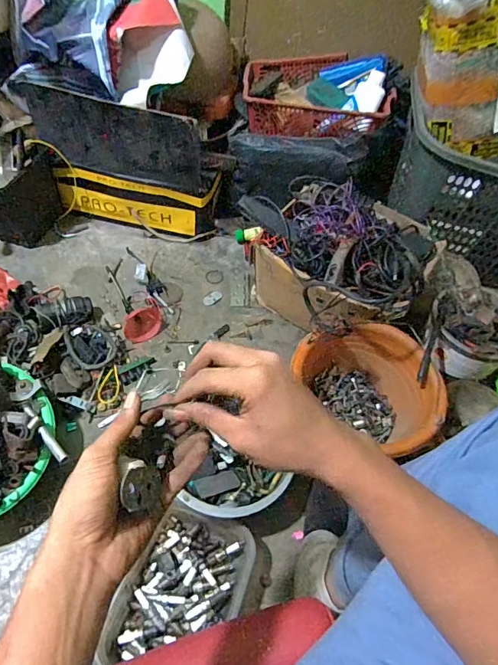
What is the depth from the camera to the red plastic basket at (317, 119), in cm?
108.1
